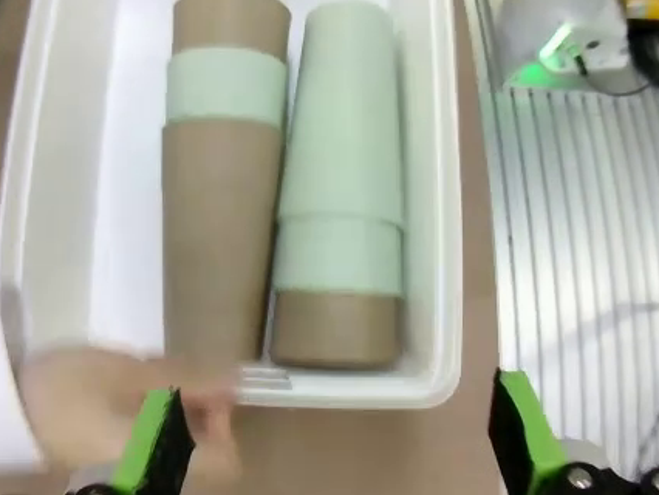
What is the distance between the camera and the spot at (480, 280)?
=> 54.6cm
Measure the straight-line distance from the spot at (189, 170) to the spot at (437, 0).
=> 18.5cm
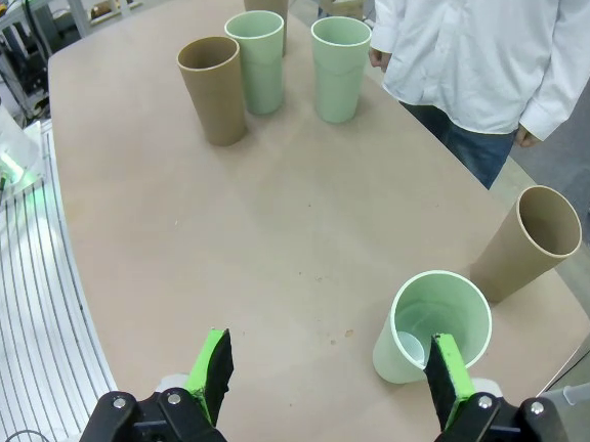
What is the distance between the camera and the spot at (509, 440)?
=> 7.7cm
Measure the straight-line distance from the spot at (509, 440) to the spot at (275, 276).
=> 40.4cm
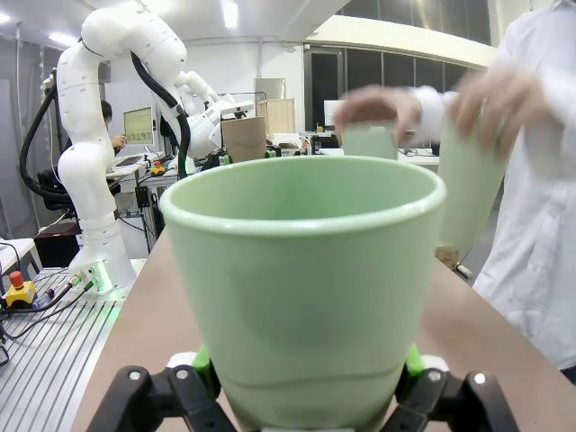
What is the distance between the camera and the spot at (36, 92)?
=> 332.2cm
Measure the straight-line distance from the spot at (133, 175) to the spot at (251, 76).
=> 391.2cm
